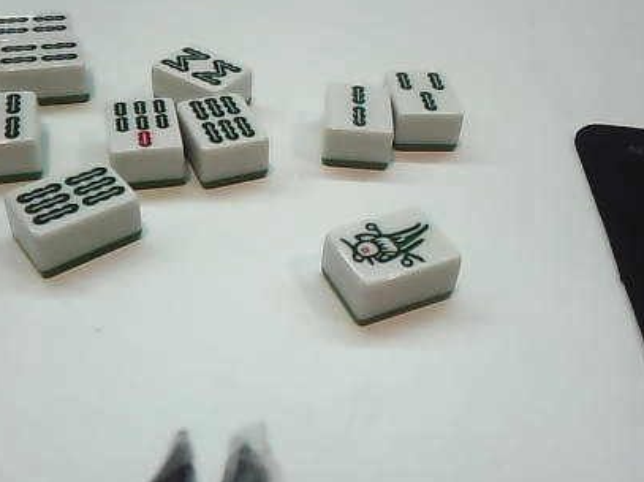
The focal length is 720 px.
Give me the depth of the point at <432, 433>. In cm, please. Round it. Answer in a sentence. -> That's 24cm.
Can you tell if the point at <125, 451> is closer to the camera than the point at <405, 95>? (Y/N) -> Y
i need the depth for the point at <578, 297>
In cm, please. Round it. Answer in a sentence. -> It's about 30cm away.
